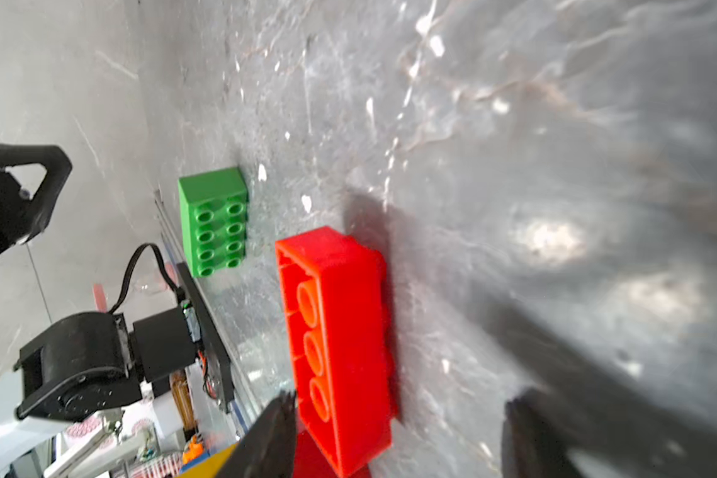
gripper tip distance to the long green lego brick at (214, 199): 0.176 m
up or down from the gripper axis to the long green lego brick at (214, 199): down
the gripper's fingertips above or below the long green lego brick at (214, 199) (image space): below
